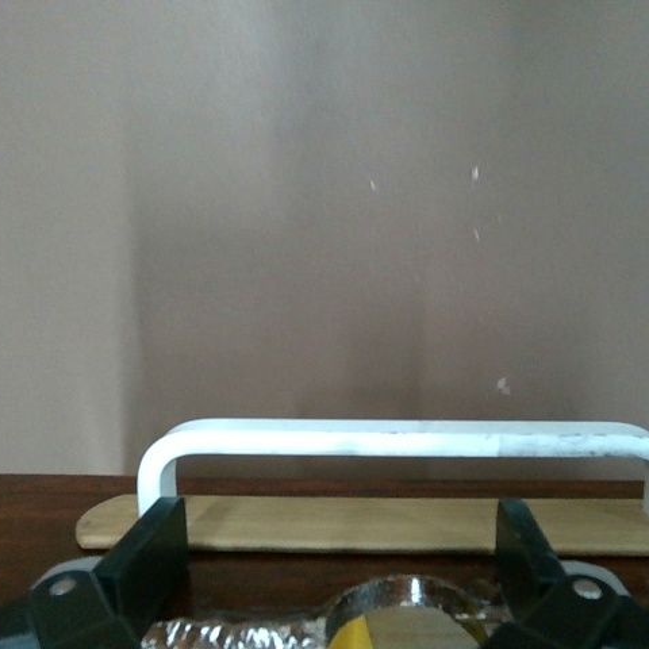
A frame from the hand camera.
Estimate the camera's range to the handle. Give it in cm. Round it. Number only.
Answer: 18
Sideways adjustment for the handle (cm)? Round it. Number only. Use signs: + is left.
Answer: -1
